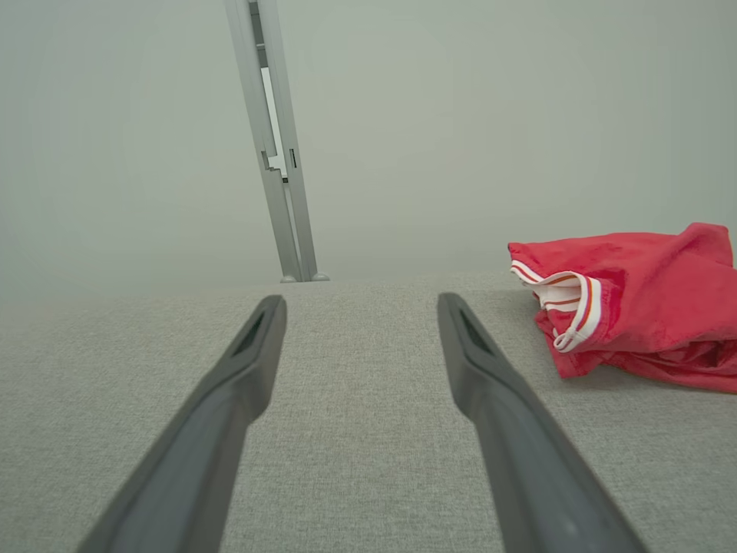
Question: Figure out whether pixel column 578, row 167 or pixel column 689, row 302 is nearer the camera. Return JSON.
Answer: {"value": "pixel column 689, row 302"}

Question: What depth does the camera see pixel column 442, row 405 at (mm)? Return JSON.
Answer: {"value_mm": 280}

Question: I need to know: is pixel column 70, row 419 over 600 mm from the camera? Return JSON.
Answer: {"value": false}

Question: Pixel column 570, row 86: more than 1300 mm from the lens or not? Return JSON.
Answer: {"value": false}

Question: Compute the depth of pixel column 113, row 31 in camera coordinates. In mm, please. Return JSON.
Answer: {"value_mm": 615}

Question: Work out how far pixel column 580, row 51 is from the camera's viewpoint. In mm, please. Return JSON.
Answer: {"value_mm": 630}

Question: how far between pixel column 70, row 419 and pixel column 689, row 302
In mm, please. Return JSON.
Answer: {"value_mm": 480}

